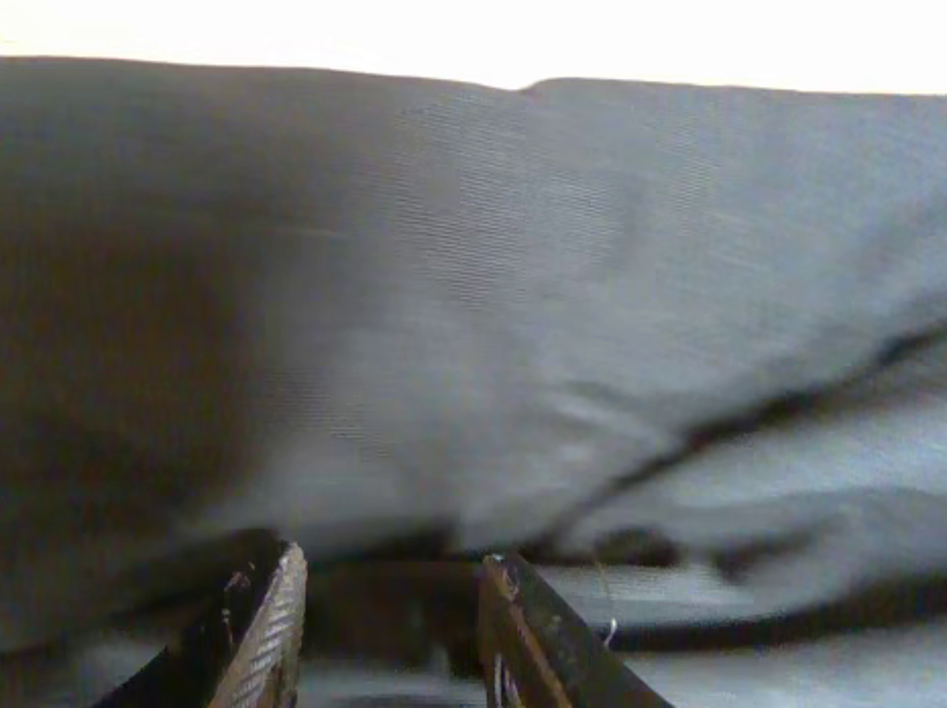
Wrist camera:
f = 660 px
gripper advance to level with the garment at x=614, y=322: 4.6 cm
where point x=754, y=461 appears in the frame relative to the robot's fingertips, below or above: above
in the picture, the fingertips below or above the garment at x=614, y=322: below
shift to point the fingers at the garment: 4.3 cm to the right; 2.0 cm up
